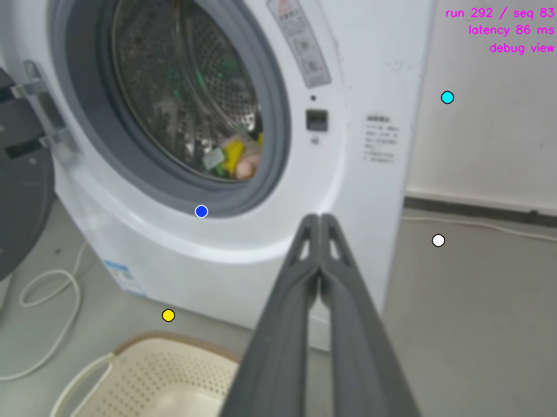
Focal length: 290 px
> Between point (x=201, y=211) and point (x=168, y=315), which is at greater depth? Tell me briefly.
Point (x=168, y=315), by depth.
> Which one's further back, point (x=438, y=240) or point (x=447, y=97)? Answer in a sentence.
Point (x=438, y=240) is the more distant one.
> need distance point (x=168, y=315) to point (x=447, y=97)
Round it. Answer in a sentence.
It comes to 0.86 meters.
